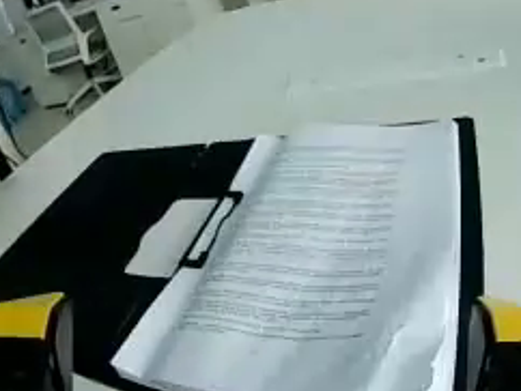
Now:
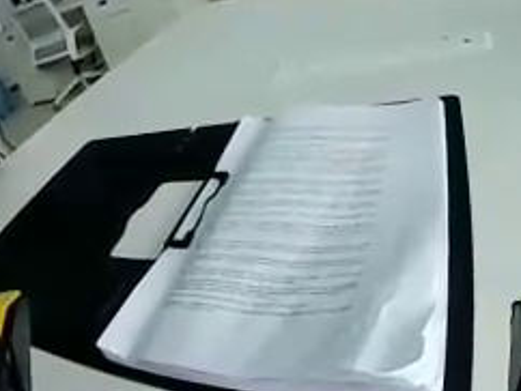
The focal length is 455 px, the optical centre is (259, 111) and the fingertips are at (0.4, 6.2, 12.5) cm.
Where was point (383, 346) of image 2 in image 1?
[393, 374]
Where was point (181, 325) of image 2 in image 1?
[195, 346]
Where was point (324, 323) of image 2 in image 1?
[336, 349]
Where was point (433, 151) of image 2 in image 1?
[447, 175]
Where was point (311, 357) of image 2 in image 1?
[323, 383]
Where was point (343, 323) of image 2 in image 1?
[355, 349]
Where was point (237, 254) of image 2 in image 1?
[251, 277]
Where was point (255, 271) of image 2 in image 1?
[268, 295]
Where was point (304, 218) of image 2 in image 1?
[317, 241]
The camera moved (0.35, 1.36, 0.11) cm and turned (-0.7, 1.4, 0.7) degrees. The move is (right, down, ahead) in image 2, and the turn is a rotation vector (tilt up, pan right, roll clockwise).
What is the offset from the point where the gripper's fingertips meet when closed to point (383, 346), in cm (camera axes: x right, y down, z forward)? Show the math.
In image 1: (393, 374)
Lens distortion: too large to triangulate
Depth ≈ 20.0 cm
Right of the camera ≈ 6.2 cm
Down from the camera ≈ 11.8 cm
From the fingertips = (right, down, depth) - fingertips = (6.2, 11.8, 20.0) - (0.4, 6.2, 12.5) = (5.8, 5.6, 7.5) cm
Between the fingers? no
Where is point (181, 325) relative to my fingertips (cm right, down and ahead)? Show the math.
In image 1: (195, 346)
Lens distortion: too large to triangulate
Depth ≈ 26.4 cm
Right of the camera ≈ -5.0 cm
Down from the camera ≈ 13.7 cm
From the fingertips = (right, down, depth) - fingertips = (-5.0, 13.7, 26.4) - (0.4, 6.2, 12.5) = (-5.4, 7.5, 13.9) cm
Between the fingers? no
